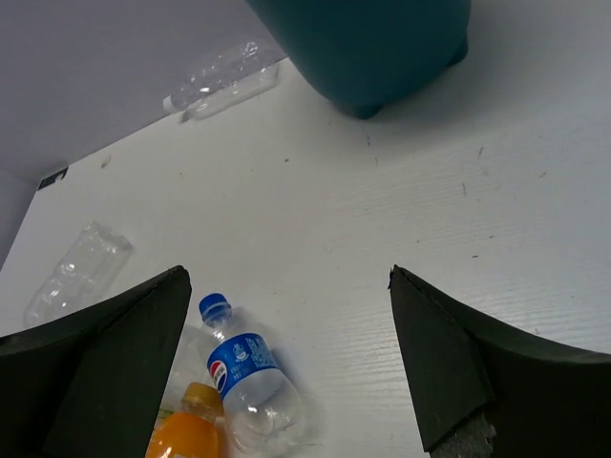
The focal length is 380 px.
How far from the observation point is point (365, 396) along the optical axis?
0.307 metres

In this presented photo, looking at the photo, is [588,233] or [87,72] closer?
[588,233]

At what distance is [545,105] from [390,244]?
0.633 feet

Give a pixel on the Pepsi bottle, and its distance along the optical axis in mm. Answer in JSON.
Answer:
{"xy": [246, 377], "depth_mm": 313}

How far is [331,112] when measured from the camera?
48.7 cm

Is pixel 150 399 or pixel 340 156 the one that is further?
pixel 340 156

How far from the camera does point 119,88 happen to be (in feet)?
2.182

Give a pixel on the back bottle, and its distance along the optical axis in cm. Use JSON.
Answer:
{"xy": [221, 80], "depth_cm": 63.0}

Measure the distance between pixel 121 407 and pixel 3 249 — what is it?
3.187 feet

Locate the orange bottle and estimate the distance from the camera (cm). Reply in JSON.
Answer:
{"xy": [189, 430], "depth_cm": 32.2}

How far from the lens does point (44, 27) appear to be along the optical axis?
571 millimetres

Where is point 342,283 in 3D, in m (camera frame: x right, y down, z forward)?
(0.035, 0.048, 0.365)

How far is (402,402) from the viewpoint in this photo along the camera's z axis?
29.1 cm

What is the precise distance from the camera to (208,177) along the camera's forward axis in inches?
21.93

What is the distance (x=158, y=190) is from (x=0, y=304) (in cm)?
41.6

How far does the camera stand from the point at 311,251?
0.401 metres

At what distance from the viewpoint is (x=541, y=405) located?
0.056m

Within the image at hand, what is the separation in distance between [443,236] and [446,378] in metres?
0.262

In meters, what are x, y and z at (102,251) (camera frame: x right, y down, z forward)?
(-0.334, 0.027, 0.611)
